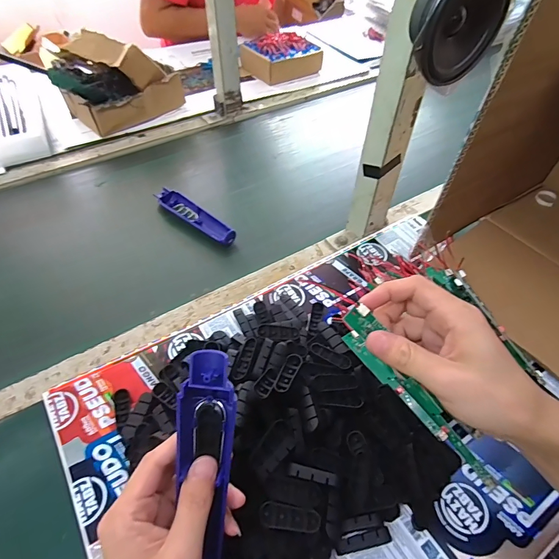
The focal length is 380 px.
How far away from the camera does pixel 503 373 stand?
0.244m

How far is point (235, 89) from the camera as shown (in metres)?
0.786

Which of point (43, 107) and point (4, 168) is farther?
point (43, 107)

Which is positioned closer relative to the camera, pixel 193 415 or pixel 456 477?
pixel 193 415

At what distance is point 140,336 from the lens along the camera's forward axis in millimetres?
474

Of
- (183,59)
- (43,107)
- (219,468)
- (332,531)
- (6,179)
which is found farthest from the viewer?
(183,59)

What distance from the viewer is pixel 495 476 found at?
14.22 inches

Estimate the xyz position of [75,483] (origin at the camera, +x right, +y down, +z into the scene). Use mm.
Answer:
(-193, 194, 356)

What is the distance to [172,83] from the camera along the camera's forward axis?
789 mm

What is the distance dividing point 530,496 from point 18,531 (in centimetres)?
46.9

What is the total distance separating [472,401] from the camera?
24.9 cm

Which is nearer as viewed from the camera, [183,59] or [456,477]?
[456,477]

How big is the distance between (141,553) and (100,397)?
20.7cm

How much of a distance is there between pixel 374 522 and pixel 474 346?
18.6 centimetres

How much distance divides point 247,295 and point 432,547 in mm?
331

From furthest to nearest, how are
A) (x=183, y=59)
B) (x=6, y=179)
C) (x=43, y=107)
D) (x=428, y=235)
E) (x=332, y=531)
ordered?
(x=183, y=59) → (x=43, y=107) → (x=6, y=179) → (x=428, y=235) → (x=332, y=531)

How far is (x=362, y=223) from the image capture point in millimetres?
557

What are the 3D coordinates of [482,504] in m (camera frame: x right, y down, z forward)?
(0.187, 0.207, 0.346)

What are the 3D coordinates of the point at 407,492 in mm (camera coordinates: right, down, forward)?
(118, 195, 344)

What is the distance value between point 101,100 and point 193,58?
389 mm

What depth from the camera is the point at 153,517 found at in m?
0.257

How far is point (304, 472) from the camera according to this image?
32.3cm

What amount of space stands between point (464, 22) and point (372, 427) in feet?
1.268
